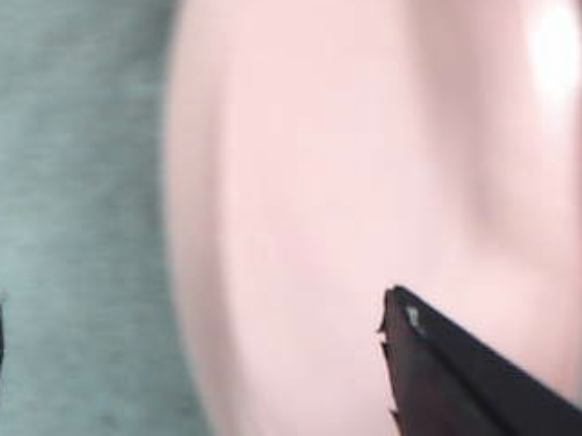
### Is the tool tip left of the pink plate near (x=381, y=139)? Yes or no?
Yes.

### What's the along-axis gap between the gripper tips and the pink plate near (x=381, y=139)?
About 0.122 m.

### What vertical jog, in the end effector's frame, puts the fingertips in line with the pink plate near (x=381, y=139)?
0.020 m down.

